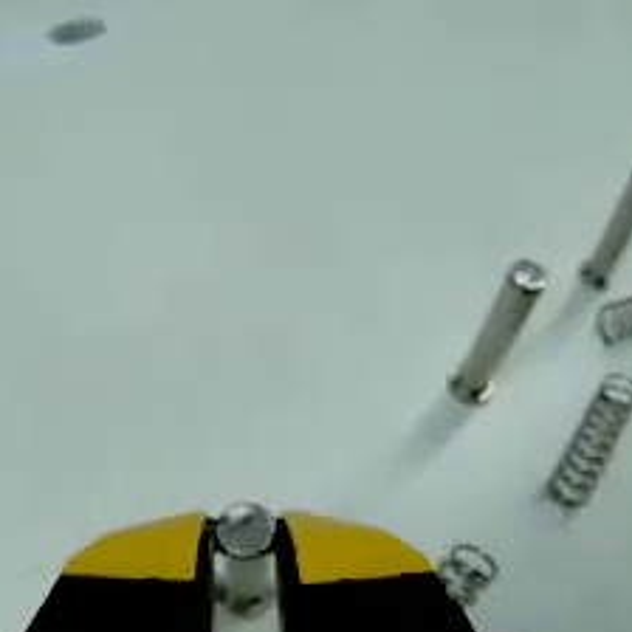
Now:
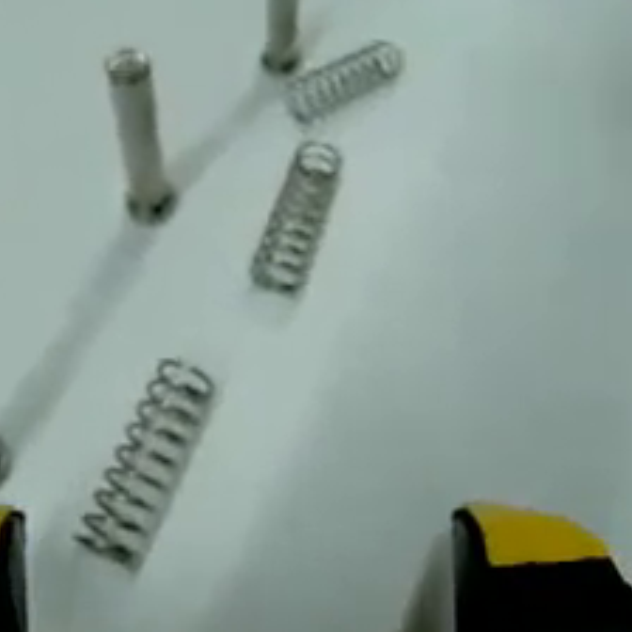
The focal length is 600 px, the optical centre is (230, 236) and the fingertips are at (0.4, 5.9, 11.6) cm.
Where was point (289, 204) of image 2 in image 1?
[590, 428]
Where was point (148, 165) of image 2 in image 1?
[494, 356]
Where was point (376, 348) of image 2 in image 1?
[620, 576]
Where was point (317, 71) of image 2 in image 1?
[629, 299]
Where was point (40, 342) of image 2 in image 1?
[339, 486]
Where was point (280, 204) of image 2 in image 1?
[583, 426]
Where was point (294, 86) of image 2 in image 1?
[609, 308]
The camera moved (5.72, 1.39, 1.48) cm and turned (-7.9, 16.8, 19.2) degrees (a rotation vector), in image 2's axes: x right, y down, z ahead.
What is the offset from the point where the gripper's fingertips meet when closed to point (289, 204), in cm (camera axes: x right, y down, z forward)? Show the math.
Match in image 1: (590, 428)
Lens distortion: too large to triangulate
Depth by eye ≈ 18.2 cm
Right of the camera = (x − centre x) × depth / focal length = (289 − 230) × 18.2 / 600 = 1.8 cm
Down from the camera = (y − centre y) × depth / focal length = (204 − 236) × 18.2 / 600 = -1.0 cm
Offset = (right, down, depth) − fingertips = (1.8, -1.0, 18.2) − (0.4, 5.9, 11.6) = (1.4, -6.9, 6.6) cm
Between the fingers? no
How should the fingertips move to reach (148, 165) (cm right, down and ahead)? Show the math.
Match in image 1: (494, 356)
Lens distortion: too large to triangulate
Depth by eye ≈ 17.2 cm
Right of the camera = (x − centre x) × depth / focal length = (148 − 230) × 17.2 / 600 = -2.4 cm
Down from the camera = (y − centre y) × depth / focal length = (165 − 236) × 17.2 / 600 = -2.0 cm
Offset = (right, down, depth) − fingertips = (-2.4, -2.0, 17.2) − (0.4, 5.9, 11.6) = (-2.8, -7.9, 5.6) cm
Between the fingers? no
